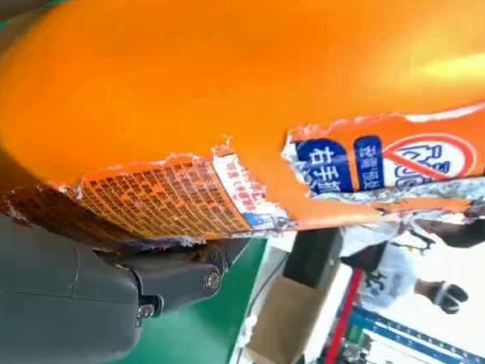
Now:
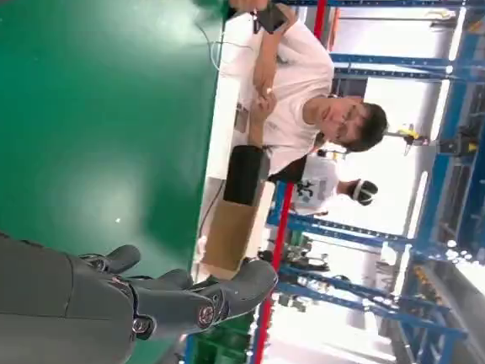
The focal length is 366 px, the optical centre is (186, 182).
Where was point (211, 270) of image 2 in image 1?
[256, 358]
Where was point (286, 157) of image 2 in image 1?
[363, 240]
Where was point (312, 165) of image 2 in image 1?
[388, 255]
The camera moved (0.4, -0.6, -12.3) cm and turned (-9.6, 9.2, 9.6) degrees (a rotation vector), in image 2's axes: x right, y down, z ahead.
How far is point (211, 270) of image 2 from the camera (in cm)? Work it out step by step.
Same point in image 1: (256, 358)
Lens distortion: small
Corrected for the turn = (256, 358) rotated by (9.6, -9.2, -9.6) degrees = (215, 277)
Disparity in y = 277 - 270 = 7 px, too small to triangulate
Depth: about 103.1 cm
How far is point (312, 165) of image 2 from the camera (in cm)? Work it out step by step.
Same point in image 1: (388, 255)
Lens distortion: small
Corrected for the turn = (388, 255) rotated by (9.6, -9.2, -9.6) degrees = (319, 163)
Disparity in x = 319 - 312 = 7 px, too small to triangulate
Depth: about 256.6 cm
